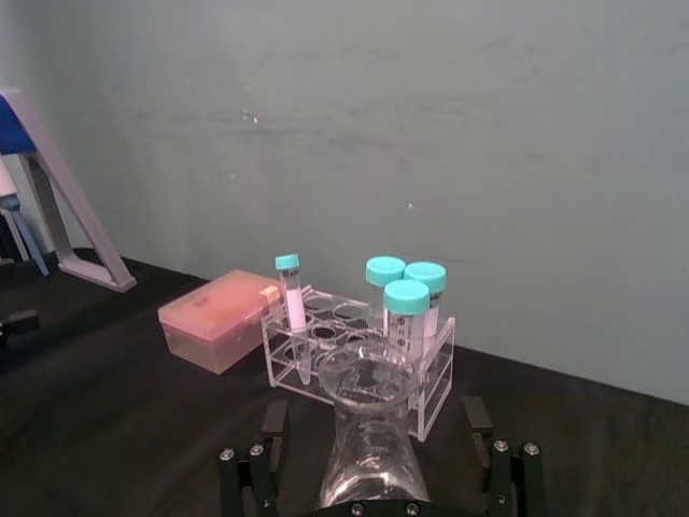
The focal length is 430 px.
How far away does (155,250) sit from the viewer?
3.804 feet

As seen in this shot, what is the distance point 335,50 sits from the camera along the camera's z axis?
680 mm

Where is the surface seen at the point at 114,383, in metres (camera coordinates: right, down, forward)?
(-0.228, 0.124, 0.418)

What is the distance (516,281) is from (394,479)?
0.55 metres

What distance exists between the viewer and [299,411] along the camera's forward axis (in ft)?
1.23

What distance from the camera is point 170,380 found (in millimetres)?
419

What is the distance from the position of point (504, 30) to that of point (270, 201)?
1.693 ft

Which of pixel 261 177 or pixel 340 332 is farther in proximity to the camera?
pixel 261 177

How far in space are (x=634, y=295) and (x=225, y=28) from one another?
0.81 meters

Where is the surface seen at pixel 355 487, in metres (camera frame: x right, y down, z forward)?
(0.005, 0.103, 0.191)

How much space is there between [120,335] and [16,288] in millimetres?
252

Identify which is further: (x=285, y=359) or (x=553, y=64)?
(x=553, y=64)

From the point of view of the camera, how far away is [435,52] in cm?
60.7

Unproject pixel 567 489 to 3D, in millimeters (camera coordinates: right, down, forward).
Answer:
(159, 163, 298)

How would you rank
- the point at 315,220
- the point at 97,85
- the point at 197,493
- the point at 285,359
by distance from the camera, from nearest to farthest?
the point at 197,493 < the point at 285,359 < the point at 315,220 < the point at 97,85

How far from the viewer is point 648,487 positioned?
297 mm

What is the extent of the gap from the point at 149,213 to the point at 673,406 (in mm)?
1119

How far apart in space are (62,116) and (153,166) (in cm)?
35.9

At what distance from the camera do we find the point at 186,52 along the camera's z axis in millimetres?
836

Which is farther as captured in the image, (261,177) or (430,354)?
(261,177)

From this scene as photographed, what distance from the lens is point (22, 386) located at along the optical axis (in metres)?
0.42

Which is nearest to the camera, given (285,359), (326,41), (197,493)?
(197,493)

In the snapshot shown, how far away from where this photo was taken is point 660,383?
62.5 cm
